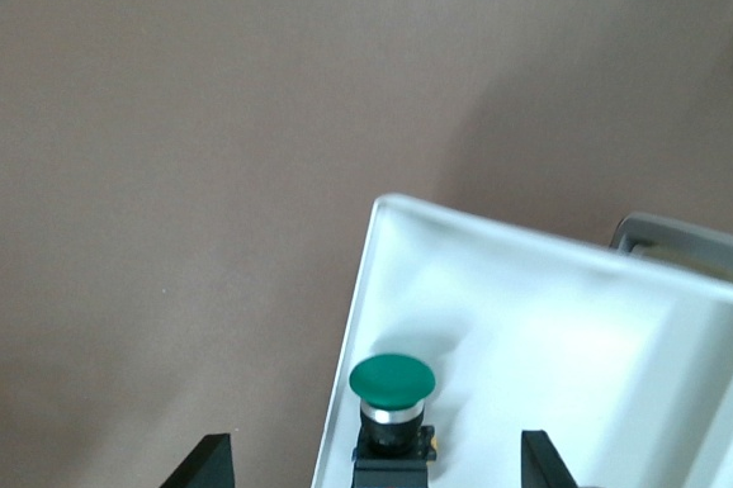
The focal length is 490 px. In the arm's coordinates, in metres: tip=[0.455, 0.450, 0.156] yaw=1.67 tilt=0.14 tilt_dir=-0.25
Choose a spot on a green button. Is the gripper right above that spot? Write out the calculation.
Green button: at (392, 432)
Spot straight below the gripper: (390, 360)
Offset right in the image ≈ 0.001 m
Offset up in the image ≈ -0.030 m
Image right, in the arm's axes = (cos(yaw), sin(yaw)) = (cos(1.67), sin(1.67)) = (-0.099, 0.995)
Image up, in the arm's axes = (-sin(yaw), cos(yaw)) = (-0.995, -0.099)
Move = offset right * image right + offset up * image up = 0.001 * (-0.099, 0.995) + (-0.030) * (-0.995, -0.099) = (0.030, 0.004) m
Goal = tip + move = (0.455, 0.450) + (0.030, 0.004) = (0.485, 0.454) m
Length of the move = sqrt(0.030^2 + 0.004^2) = 0.030 m
Lined up (within 0.02 m)? 0.030 >= 0.02, so no
